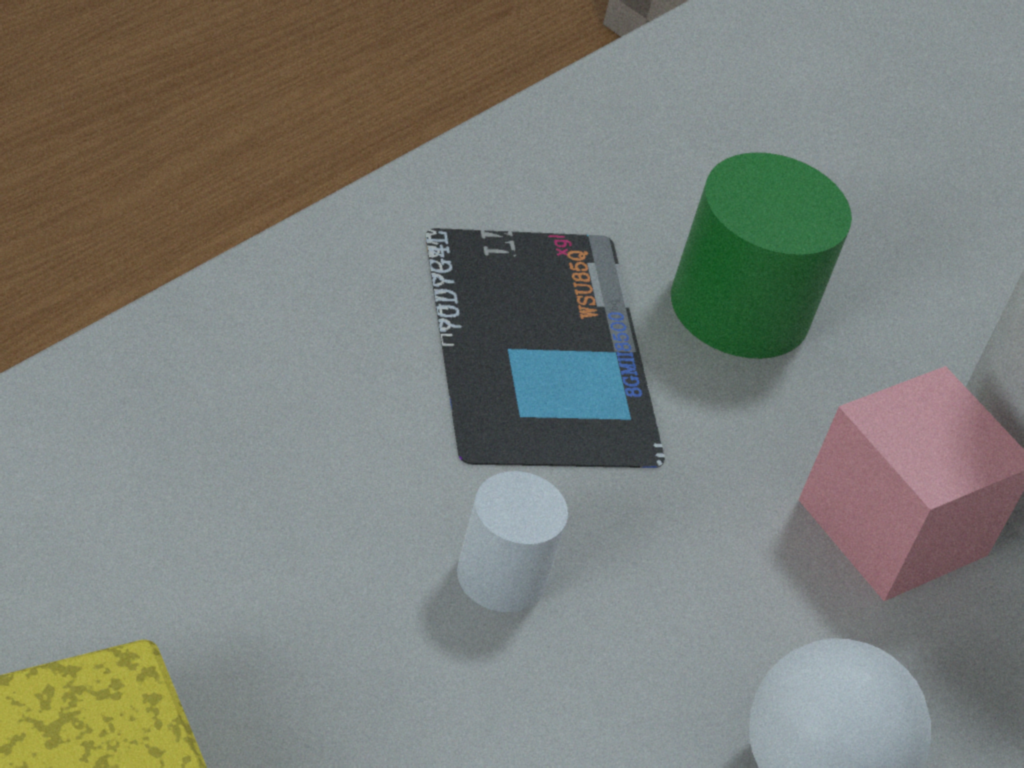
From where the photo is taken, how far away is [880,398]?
0.52 meters

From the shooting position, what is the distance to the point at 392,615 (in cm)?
48.7

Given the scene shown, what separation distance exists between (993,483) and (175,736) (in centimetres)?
20.5

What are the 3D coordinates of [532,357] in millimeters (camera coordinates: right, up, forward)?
(5, 7, 553)

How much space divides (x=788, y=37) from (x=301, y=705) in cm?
31.0

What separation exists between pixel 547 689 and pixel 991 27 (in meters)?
0.33

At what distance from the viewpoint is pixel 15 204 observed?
184.6cm

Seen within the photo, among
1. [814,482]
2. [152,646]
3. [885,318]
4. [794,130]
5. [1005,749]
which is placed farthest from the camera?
[794,130]

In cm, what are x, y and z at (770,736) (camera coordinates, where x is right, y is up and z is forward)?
(5.6, -7.6, 45.2)

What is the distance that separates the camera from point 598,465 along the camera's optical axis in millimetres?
531

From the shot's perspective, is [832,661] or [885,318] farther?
[885,318]

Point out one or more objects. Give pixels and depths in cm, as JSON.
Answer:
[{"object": "cylinder", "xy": [511, 541], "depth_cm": 47.5}]

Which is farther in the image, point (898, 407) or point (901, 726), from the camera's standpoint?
point (898, 407)

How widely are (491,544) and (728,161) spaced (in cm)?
14.2

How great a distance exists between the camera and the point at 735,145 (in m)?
0.63

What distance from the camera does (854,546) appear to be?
0.52 m

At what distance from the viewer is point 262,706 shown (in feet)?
1.52

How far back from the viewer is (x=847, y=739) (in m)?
0.44
